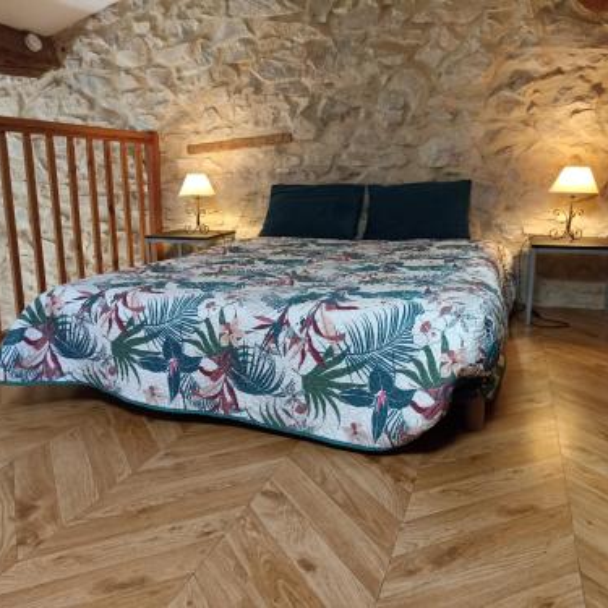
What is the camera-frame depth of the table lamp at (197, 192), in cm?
385.5
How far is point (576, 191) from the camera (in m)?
3.072
